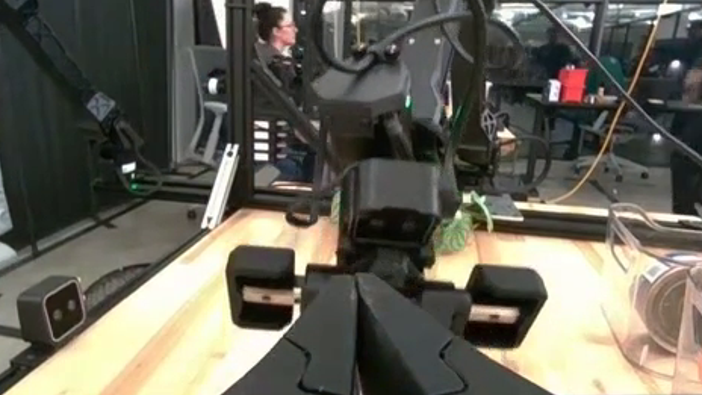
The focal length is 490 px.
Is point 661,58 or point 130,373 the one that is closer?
point 130,373

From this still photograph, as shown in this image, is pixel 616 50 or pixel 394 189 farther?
pixel 616 50

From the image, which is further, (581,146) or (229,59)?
(581,146)

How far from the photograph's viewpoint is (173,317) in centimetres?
46.8

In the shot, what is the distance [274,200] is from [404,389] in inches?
30.03

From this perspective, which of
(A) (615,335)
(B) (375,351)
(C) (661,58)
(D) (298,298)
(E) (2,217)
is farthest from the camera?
(C) (661,58)

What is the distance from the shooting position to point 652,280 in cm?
42.7

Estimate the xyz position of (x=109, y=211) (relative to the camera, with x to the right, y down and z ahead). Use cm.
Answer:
(-165.6, 9.2, 325.4)

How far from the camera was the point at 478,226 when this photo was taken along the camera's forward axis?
2.558 ft

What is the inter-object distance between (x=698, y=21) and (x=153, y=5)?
4472mm

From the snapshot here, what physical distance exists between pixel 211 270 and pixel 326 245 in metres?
0.17

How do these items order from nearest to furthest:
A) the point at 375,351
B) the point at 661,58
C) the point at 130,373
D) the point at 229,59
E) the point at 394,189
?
the point at 375,351 → the point at 394,189 → the point at 130,373 → the point at 229,59 → the point at 661,58

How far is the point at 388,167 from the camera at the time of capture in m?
0.28

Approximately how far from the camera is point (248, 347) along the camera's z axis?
0.42 m

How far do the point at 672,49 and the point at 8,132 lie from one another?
5.08m

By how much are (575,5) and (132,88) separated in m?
3.80

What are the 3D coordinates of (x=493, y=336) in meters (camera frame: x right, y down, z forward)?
(0.086, 0.085, 0.301)

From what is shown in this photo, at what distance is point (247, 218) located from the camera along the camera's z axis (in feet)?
2.54

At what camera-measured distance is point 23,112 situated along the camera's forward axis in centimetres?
254.2

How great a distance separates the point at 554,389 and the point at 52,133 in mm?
3070

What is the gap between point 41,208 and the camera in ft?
8.81

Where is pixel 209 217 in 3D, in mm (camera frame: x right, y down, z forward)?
(-214, 30, 728)

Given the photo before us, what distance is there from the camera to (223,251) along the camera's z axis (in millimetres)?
635
